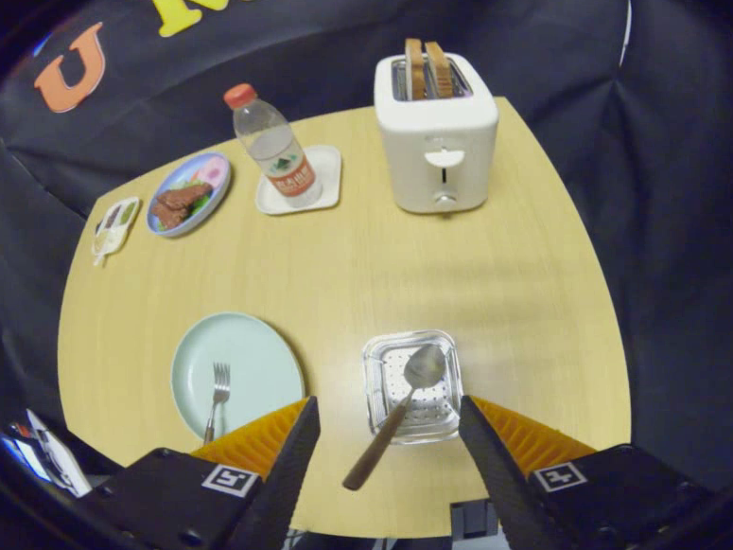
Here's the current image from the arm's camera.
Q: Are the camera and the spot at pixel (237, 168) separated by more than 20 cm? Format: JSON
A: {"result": true}
